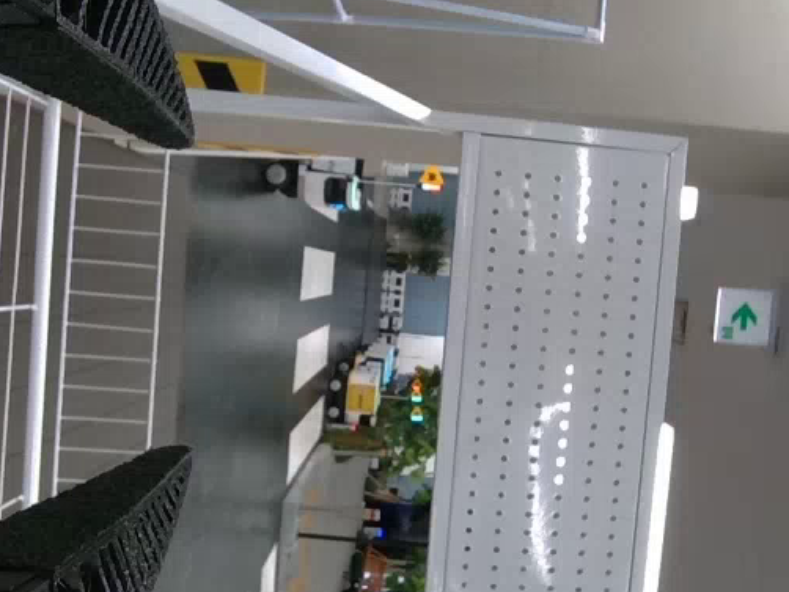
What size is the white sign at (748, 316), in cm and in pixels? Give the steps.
Real span ~ 23.3 cm
Edge pixels: (716, 315), (774, 318)
Apparent span = sqrt((774 - 716)**2 + (318 - 315)**2) = 58 px
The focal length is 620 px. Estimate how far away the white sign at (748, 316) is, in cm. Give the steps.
Distance from the camera = focal length * real span / apparent span = 620 * 23.3 / 58 = 249.1 cm
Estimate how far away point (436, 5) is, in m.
1.272
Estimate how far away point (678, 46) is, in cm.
152.1
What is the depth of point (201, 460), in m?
3.752
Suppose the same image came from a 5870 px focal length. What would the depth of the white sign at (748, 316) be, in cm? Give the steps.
Distance from the camera = focal length * real span / apparent span = 5870 * 23.3 / 58 = 2358.1 cm
